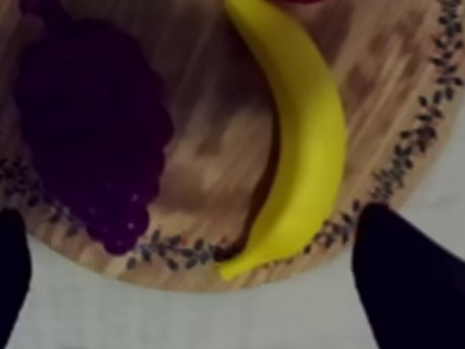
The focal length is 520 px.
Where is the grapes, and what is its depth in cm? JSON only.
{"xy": [90, 125], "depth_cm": 20.7}
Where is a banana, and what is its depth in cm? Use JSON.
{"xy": [301, 143], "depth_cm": 24.2}
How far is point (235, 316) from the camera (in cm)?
30.0
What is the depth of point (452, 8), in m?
0.275
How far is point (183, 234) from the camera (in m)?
0.268
